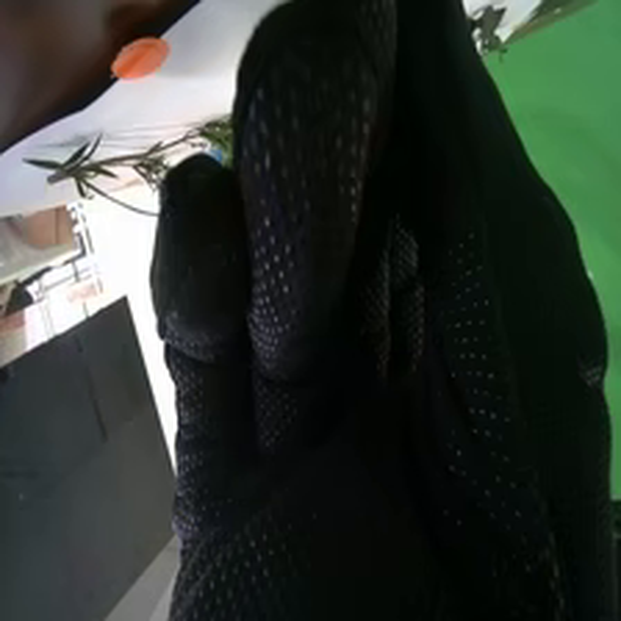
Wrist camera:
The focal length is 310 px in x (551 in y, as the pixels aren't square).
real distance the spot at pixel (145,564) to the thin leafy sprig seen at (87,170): 75.2 cm
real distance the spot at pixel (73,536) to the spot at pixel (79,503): 3.5 cm
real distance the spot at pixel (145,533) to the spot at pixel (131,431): 14.0 cm
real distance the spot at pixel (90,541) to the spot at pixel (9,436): 18.4 cm
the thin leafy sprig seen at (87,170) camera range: 13.5 cm
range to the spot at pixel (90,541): 63.9 cm
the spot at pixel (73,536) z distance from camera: 61.8 cm
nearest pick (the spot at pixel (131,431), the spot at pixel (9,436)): the spot at pixel (9,436)
